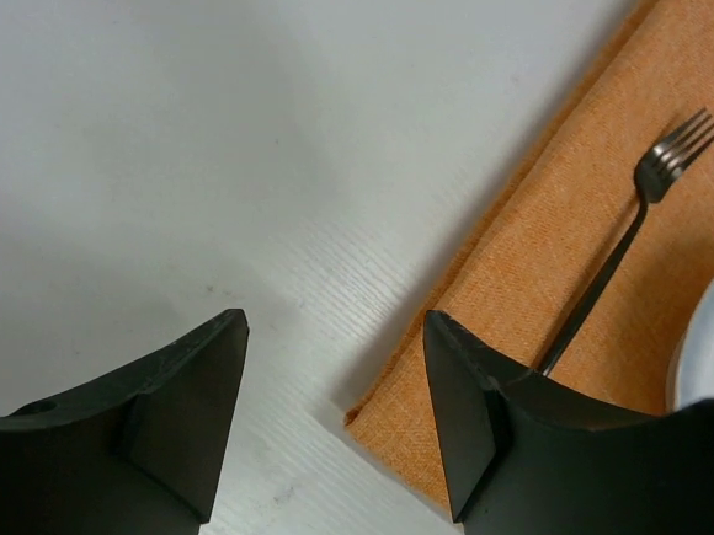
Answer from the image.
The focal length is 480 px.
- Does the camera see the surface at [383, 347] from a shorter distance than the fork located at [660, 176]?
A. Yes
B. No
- A
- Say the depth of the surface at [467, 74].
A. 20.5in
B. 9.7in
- B
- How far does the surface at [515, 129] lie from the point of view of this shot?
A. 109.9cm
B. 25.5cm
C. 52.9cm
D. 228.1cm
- B
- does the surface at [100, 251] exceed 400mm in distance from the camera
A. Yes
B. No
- B
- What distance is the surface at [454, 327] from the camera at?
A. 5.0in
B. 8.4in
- A
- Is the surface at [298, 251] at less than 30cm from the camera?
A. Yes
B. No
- A
